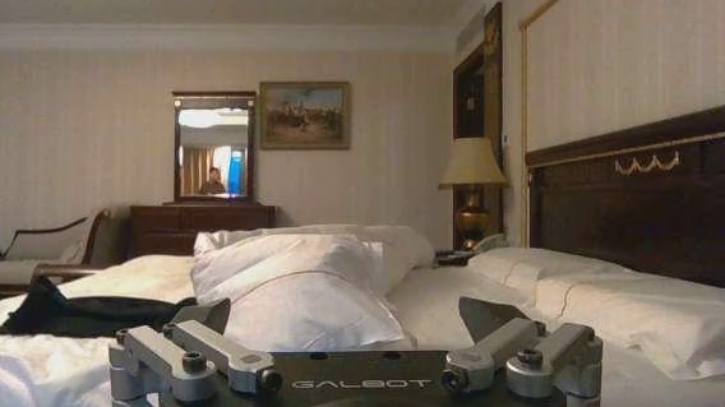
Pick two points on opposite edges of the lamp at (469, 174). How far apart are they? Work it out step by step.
Physical size ≈ 52.2 cm
Endpoints: (455, 139), (487, 219)
Apparent size = √((487 - 455)² + (219 - 139)²) = 86 px
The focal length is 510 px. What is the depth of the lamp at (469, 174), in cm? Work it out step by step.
Distance from the camera = focal length × physical size / apparent size = 510 × 52.2 / 86 = 309.6 cm
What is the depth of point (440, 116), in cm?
425.1
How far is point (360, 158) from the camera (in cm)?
424.4
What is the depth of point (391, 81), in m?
4.26
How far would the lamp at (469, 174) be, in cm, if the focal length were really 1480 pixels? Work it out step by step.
Distance from the camera = focal length × physical size / apparent size = 1480 × 52.2 / 86 = 898.3 cm
